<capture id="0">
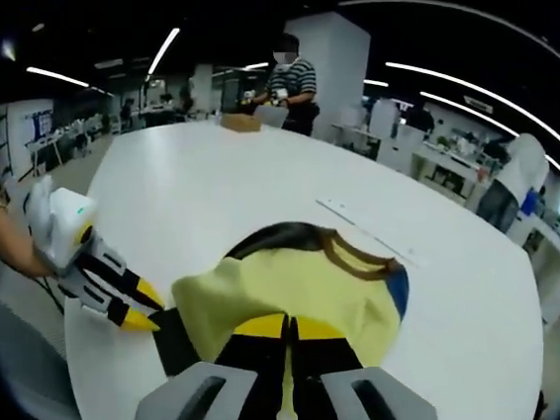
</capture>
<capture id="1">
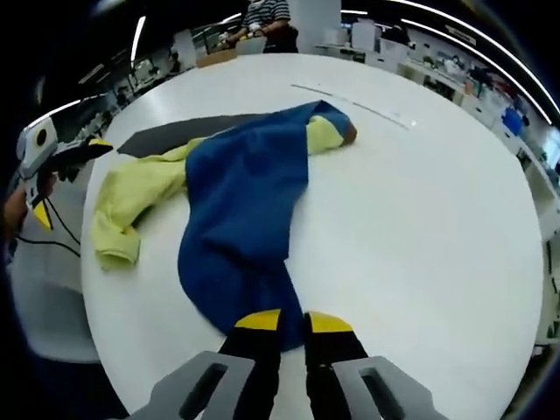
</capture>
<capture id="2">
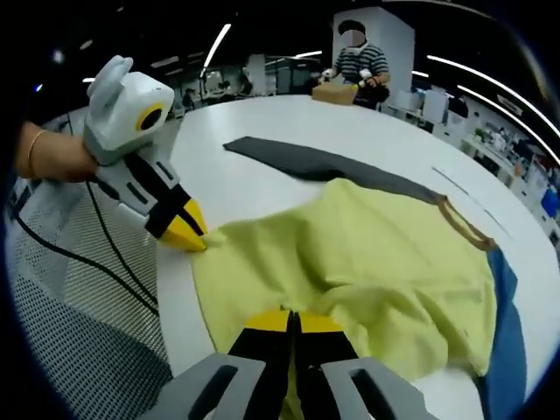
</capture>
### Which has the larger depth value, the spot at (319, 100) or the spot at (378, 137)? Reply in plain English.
The spot at (319, 100), I'd say.

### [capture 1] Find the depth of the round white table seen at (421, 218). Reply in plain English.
It's roughly 6.0 inches from the lens.

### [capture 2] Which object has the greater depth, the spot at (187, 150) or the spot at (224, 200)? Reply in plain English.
The farther one is the spot at (187, 150).

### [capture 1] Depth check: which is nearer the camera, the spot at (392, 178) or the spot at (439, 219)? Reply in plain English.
That's the spot at (439, 219).

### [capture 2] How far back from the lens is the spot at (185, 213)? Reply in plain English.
About 6.5 inches from the camera.

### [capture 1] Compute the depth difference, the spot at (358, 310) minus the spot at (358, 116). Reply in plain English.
About -5.5 inches.

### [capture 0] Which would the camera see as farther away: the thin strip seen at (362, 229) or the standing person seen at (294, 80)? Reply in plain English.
Probably the standing person.

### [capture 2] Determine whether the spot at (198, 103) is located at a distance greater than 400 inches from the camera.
No

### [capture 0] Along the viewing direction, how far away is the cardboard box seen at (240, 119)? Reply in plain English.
46.9 inches or so.

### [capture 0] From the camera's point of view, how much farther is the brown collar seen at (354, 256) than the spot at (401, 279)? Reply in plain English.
It's 2.2 inches farther away.

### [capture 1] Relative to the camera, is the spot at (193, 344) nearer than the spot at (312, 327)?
No

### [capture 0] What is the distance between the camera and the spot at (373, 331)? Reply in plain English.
Close to 7.9 inches.

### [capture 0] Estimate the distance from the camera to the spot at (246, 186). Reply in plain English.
I'd say 21.3 inches.

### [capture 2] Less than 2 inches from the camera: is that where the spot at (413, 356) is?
No

